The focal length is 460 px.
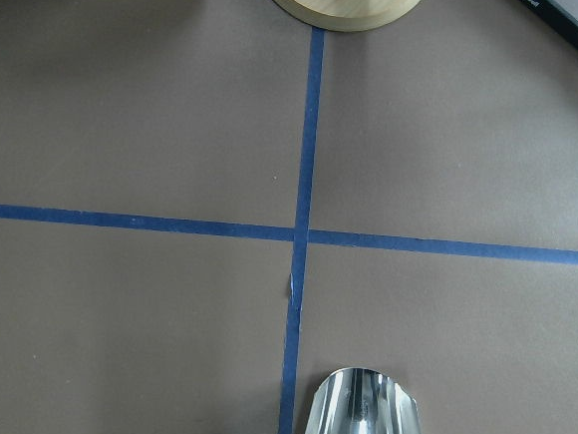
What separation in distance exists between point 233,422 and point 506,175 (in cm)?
27.3

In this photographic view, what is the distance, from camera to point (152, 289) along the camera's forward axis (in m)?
0.334

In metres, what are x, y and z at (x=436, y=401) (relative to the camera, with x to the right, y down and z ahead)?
(0.108, 0.135, 0.335)

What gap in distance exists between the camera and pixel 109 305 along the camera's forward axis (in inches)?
13.09

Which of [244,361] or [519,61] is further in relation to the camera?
[519,61]

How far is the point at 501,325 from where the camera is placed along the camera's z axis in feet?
1.118

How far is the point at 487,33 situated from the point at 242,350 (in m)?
0.304

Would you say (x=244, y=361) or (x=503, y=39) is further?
(x=503, y=39)

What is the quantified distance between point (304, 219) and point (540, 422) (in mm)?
229

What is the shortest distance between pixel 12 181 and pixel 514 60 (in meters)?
0.388

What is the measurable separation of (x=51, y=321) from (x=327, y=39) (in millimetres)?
291

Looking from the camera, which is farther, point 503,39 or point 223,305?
point 503,39

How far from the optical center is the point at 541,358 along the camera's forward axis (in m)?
0.340

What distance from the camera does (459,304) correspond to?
0.341 m

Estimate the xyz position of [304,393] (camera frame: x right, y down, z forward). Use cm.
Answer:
(1.1, 12.8, 33.2)

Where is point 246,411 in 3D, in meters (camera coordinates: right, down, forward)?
(-0.031, 0.140, 0.330)

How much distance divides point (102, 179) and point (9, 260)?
0.088 meters

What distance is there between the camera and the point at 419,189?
34.6cm

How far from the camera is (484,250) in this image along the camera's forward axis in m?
0.345

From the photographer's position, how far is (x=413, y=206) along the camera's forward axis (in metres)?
0.345

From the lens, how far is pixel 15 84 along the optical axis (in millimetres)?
342
